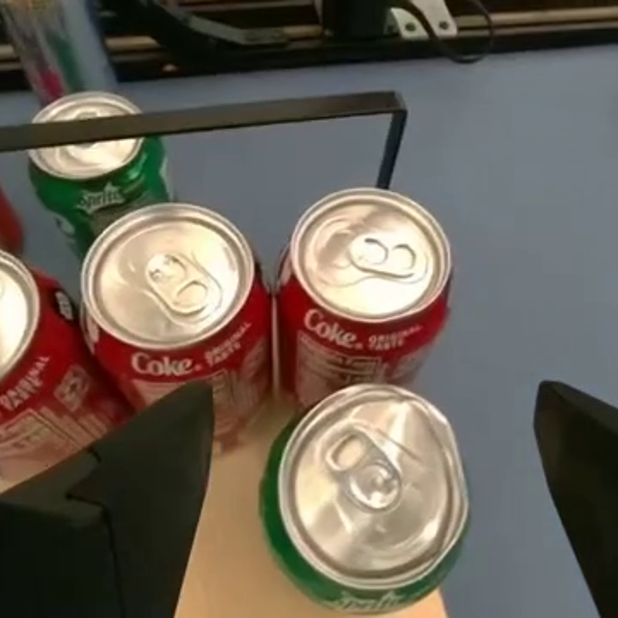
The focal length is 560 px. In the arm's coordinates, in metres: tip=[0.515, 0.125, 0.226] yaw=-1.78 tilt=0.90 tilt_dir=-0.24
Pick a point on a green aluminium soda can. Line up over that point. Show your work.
Green aluminium soda can: at (363, 500)
Spot straight below the gripper: (363, 474)
Error right in the image ≈ -0.001 m
Error up in the image ≈ -0.007 m
Image right, in the arm's axes = (cos(yaw), sin(yaw)) = (cos(-1.78), sin(-1.78)) = (-0.208, -0.978)
Image up, in the arm's axes = (-sin(yaw), cos(yaw)) = (0.978, -0.208)
Move = error right × image right + error up × image up = -0.001 × (-0.208, -0.978) + (-0.007) × (0.978, -0.208) = (-0.007, 0.002) m
Target = tip + move = (0.515, 0.125) + (-0.007, 0.002) = (0.508, 0.127) m
Length of the move = √((-0.007)² + 0.002²) = 0.007 m
Lined up already (within 0.02 m)? 0.007 < 0.02, so yes
